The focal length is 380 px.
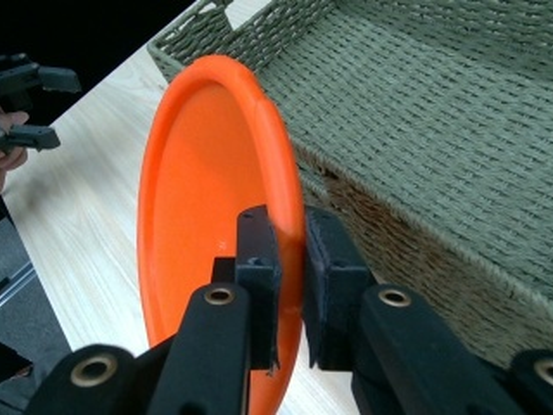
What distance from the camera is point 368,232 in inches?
9.90

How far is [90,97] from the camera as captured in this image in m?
0.550

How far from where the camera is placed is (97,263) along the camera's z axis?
0.391m

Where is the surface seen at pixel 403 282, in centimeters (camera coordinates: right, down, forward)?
(8.8, 5.3, 27.0)

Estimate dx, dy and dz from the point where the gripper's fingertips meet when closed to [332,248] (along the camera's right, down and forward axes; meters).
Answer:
(0.012, 0.002, -0.034)

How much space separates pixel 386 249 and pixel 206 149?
0.468 feet

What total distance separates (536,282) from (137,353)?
1.043ft

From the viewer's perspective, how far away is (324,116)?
394 mm

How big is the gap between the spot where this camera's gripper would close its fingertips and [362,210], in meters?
0.132

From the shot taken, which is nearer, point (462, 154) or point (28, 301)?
point (462, 154)

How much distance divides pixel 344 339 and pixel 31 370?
1.798 feet

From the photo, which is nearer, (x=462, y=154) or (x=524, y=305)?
(x=524, y=305)

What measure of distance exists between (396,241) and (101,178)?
37.3 cm

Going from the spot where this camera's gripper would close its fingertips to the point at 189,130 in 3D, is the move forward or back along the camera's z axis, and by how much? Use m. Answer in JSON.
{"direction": "forward", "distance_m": 0.058}

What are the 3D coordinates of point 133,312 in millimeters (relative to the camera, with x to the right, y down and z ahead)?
(-137, 100, 350)

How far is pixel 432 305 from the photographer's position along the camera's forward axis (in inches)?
10.02

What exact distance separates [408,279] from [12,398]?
18.82 inches

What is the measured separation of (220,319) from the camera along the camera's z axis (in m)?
0.061

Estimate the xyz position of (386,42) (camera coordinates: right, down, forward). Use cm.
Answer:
(11.9, -18.1, 42.1)

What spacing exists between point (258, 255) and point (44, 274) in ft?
1.401

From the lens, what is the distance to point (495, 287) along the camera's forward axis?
0.583 ft

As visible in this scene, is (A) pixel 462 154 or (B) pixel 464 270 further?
(A) pixel 462 154

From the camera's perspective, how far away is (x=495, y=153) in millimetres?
325

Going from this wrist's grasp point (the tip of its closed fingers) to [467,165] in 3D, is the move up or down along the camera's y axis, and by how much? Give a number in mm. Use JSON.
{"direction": "up", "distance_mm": 42}

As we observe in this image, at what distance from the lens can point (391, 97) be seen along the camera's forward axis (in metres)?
0.383

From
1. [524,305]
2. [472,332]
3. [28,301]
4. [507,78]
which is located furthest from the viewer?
[28,301]

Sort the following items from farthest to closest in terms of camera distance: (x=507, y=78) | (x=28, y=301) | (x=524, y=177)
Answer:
(x=28, y=301), (x=507, y=78), (x=524, y=177)
